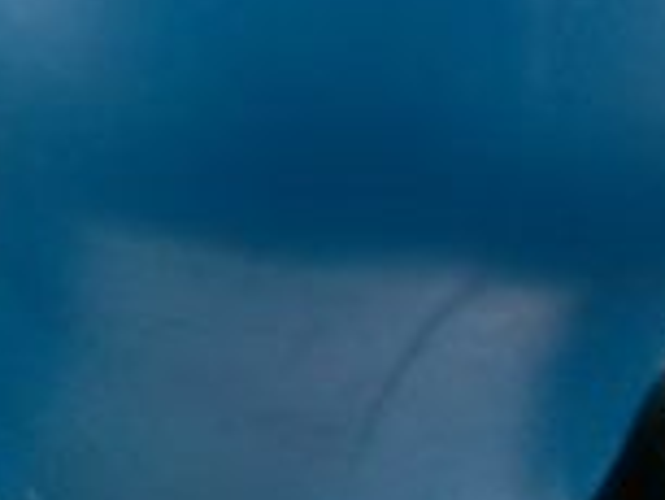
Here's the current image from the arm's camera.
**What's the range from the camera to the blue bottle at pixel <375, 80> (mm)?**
About 38 millimetres from the camera.

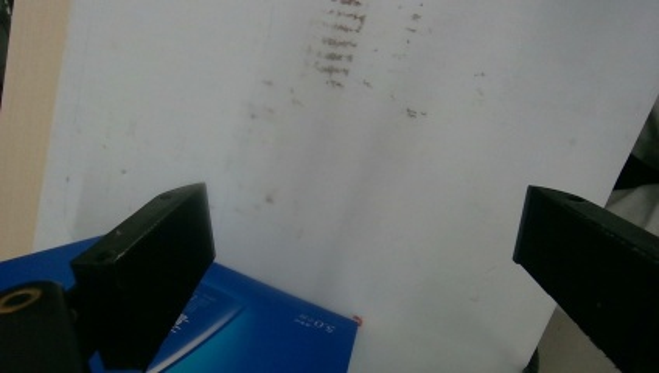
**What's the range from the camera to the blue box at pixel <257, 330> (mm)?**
About 254 millimetres from the camera.

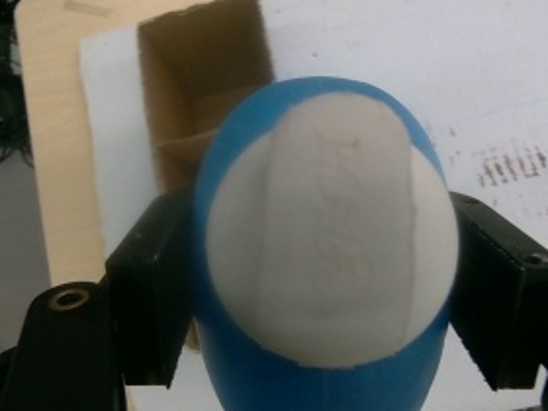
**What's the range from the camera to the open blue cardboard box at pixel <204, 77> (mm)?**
About 434 millimetres from the camera.

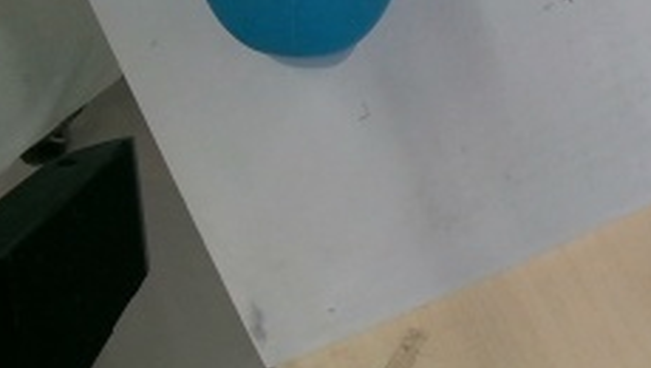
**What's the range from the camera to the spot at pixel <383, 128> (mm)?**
About 312 millimetres from the camera.

